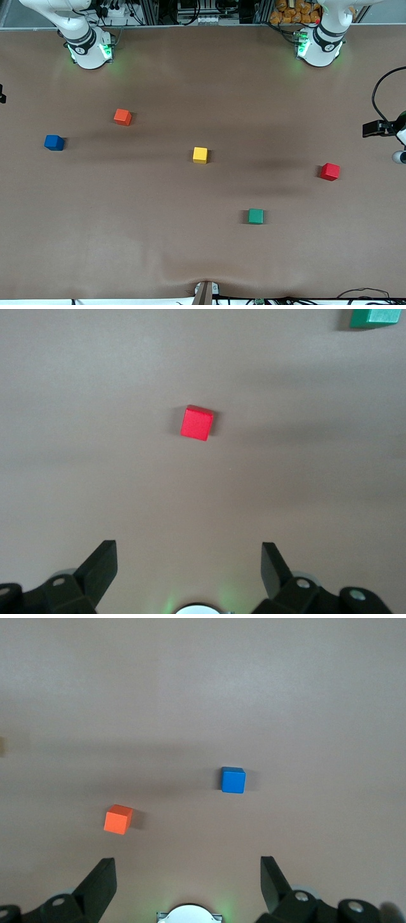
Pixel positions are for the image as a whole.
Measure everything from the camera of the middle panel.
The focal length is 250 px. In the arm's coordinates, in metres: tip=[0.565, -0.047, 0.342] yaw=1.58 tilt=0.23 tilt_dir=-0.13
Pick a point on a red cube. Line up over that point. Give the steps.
Red cube: pixel (196, 424)
Going straight down, the gripper lands at: (204, 441)
Gap right in the picture ≈ -0.013 m
Gap up in the picture ≈ 0.042 m
Picture right, in the arm's axes = (cos(yaw), sin(yaw)) = (cos(1.58), sin(1.58)) = (-0.009, 1.000)
Picture up, in the arm's axes = (-sin(yaw), cos(yaw)) = (-1.000, -0.009)
Move = gap right · picture right + gap up · picture up = -0.013 · (-0.009, 1.000) + 0.042 · (-1.000, -0.009) = (-0.042, -0.013) m
New position = tip + move = (0.565, -0.047) + (-0.042, -0.013) = (0.523, -0.060) m
Length of the move = √((-0.042)² + (-0.013)²) = 0.044 m
Lined up before moving (within 0.02 m)? 0.044 ≥ 0.02, so no
